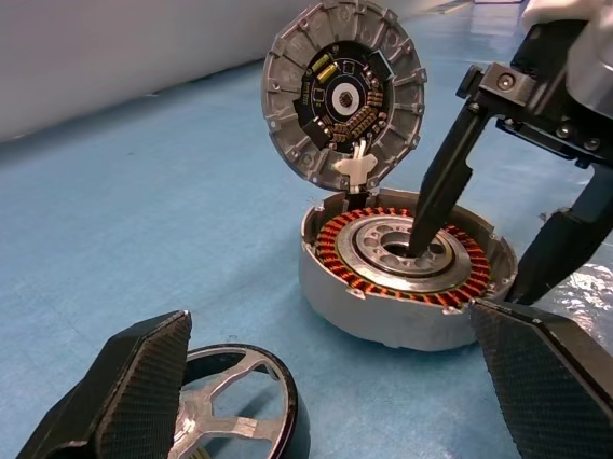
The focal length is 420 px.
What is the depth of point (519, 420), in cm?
8.4
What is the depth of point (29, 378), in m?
0.196
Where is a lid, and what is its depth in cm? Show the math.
Position in the image: (343, 72)
Edge pixels: (263, 89), (423, 100)
Size in the image = √((423 - 263)² + (100 - 89)²) = 160 px
Physical size ≈ 7.4 cm
Depth = focal length × physical size / size in the image = 420 × 7.4 / 160 = 19.4 cm
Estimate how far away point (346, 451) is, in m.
0.153
